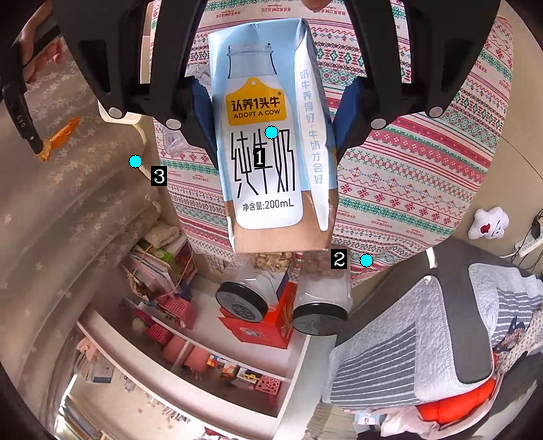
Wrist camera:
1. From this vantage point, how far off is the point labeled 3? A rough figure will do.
about 71 centimeters
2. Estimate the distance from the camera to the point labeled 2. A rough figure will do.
about 40 centimeters
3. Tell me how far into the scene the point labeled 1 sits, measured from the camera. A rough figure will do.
about 9 centimeters
